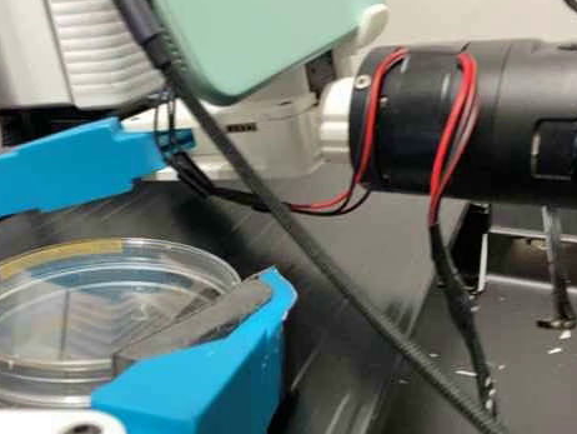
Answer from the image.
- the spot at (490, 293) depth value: 21 in.
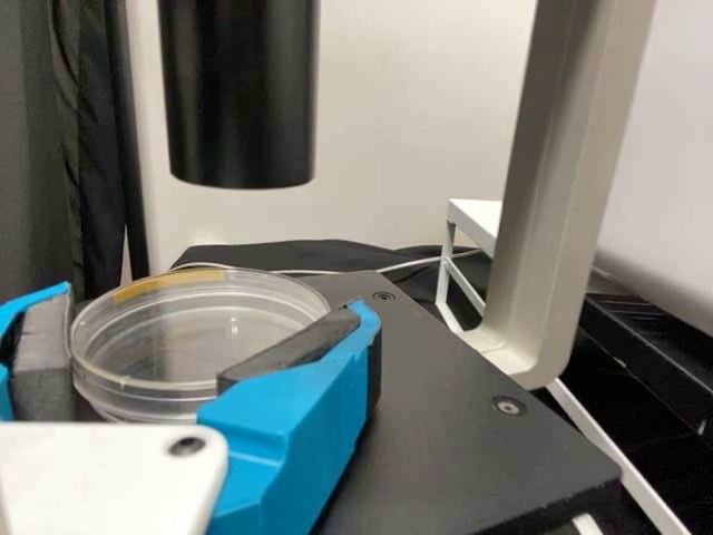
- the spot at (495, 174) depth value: 36 in.
